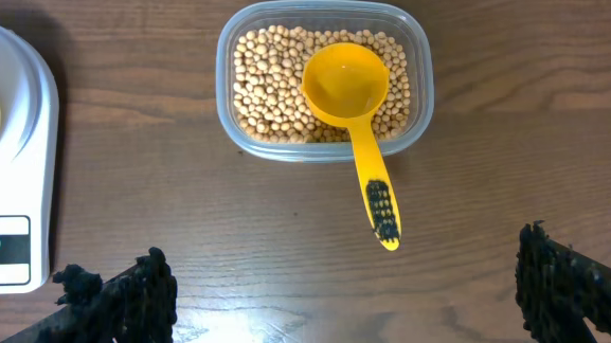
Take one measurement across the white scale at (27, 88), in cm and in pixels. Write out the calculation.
Actual span ≈ 20.1 cm
Edges: (28, 44), (28, 291)
Span in pixels = 291 - 44 = 247 px
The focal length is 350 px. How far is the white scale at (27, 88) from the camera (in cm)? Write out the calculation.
Distance = focal length · actual span / span in pixels = 350 · 20.1 / 247 = 28.5 cm
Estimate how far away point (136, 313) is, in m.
0.081
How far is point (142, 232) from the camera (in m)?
0.297
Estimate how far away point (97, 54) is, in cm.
30.9
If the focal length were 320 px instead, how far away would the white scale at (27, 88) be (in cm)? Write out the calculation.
Distance = focal length · actual span / span in pixels = 320 · 20.1 / 247 = 26.0 cm
